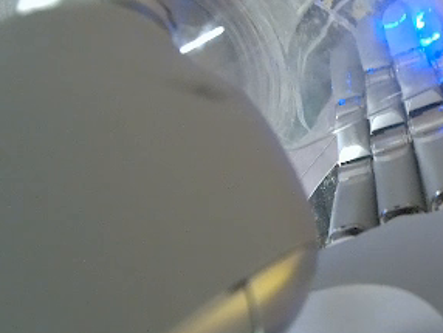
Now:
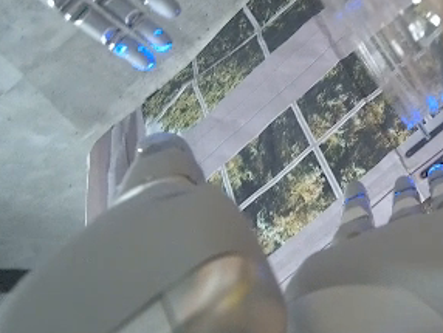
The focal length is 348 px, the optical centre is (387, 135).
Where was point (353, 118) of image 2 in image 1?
hidden
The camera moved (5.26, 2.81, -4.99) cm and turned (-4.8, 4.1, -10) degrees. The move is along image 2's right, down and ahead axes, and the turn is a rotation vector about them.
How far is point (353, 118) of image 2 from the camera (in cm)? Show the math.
Same point in image 1: hidden, so can't triangulate
Depth by eye ≈ 64.4 cm
